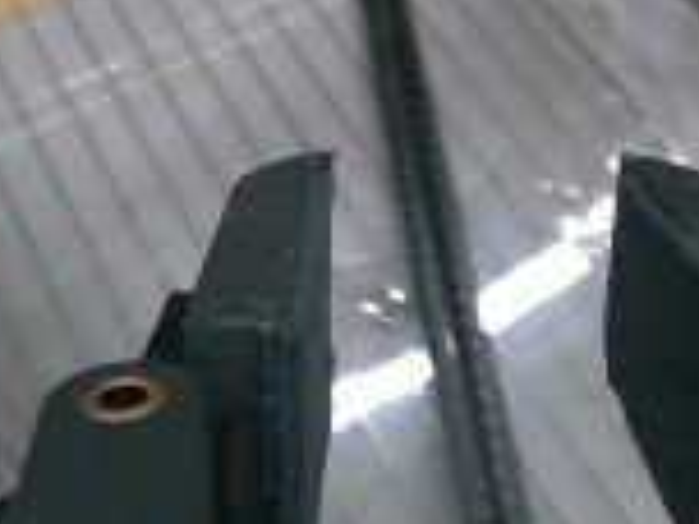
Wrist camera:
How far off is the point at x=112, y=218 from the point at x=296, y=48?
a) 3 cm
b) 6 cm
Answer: b
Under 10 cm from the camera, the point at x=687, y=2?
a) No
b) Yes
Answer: a
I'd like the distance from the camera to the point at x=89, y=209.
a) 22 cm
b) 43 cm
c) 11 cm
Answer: a
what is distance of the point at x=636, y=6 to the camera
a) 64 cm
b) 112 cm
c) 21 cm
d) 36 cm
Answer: c
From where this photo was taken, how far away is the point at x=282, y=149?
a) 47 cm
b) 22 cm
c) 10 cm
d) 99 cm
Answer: b
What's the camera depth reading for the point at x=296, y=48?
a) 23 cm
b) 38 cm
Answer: a
